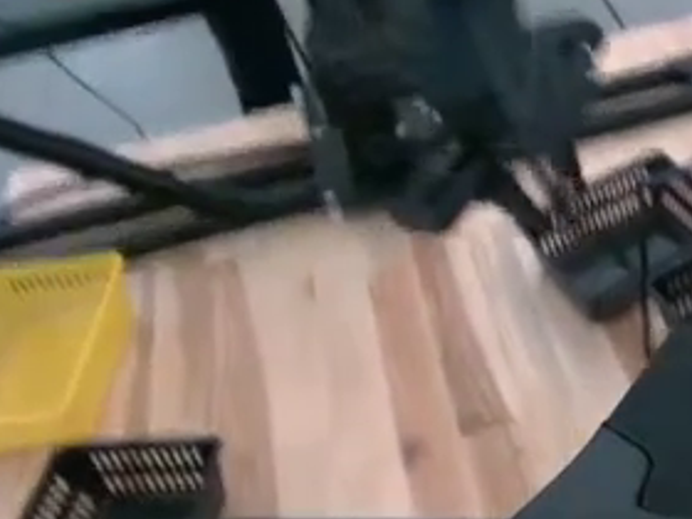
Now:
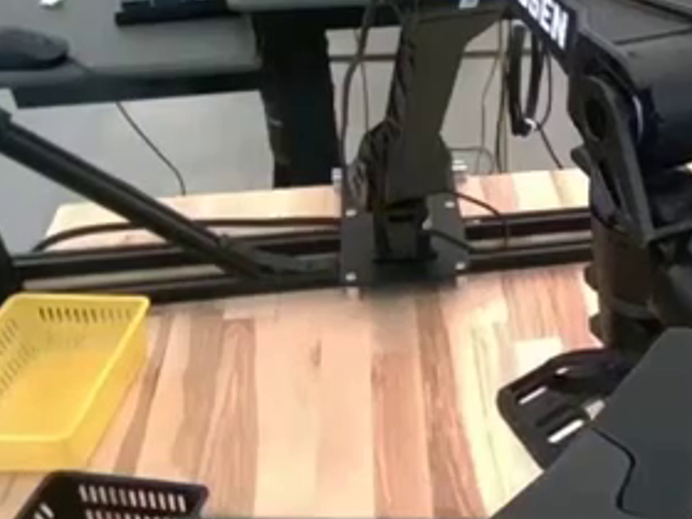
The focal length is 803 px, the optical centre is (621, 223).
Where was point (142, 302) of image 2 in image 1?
[115, 259]
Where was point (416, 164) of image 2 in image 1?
[374, 67]
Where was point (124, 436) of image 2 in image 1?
[129, 392]
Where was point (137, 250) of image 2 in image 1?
[100, 204]
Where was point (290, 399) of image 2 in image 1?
[291, 333]
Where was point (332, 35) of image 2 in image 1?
out of view
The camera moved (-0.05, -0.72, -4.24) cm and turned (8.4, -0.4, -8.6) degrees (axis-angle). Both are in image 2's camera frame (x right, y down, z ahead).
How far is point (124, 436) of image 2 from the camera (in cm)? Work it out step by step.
In image 1: (129, 392)
Lens distortion: too large to triangulate
Depth by eye ≈ 64.3 cm
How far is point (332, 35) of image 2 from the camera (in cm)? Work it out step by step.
In image 1: out of view, so can't triangulate
Depth by eye ≈ 113.2 cm
